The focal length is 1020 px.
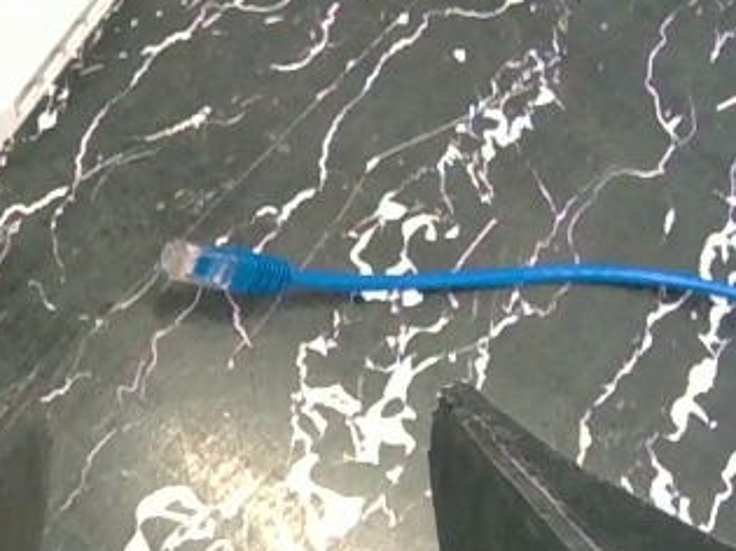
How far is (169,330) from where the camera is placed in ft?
1.140

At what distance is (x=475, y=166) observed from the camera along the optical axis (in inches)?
15.44

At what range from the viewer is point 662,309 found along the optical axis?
0.388 metres

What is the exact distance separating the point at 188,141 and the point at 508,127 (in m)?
0.124

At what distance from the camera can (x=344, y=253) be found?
37.0cm

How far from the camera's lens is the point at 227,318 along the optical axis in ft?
1.158

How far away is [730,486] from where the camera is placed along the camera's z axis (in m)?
0.371

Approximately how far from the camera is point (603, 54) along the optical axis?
1.377 ft

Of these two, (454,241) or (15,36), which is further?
(454,241)

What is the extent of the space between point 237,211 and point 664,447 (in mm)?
173

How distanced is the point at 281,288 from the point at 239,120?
78 mm

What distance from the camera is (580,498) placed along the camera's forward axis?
0.335 ft

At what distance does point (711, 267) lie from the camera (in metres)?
0.398

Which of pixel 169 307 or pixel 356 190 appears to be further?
pixel 356 190

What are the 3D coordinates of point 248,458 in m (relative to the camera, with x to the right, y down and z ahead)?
(-0.041, 0.062, 0.339)

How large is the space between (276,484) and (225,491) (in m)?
0.017

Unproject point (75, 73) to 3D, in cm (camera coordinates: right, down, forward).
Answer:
(-11.0, -7.6, 37.1)

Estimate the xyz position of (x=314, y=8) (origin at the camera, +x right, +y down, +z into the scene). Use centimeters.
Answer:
(-2.2, -10.6, 40.1)

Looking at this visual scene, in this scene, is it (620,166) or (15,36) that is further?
(620,166)

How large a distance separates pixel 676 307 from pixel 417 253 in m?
0.099

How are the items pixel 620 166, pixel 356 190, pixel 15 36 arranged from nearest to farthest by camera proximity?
pixel 15 36, pixel 356 190, pixel 620 166

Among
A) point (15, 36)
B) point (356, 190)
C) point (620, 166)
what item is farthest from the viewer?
point (620, 166)

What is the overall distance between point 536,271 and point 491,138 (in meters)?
0.057
